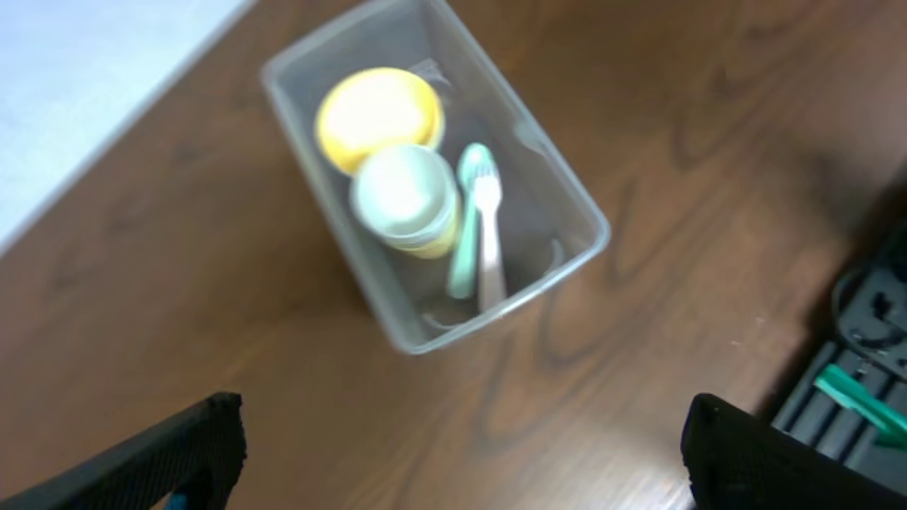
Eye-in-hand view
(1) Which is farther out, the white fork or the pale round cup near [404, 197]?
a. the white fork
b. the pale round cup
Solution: a
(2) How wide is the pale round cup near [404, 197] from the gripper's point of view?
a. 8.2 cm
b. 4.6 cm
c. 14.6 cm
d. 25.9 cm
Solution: a
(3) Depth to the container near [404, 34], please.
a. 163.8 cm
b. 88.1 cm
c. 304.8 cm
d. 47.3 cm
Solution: d
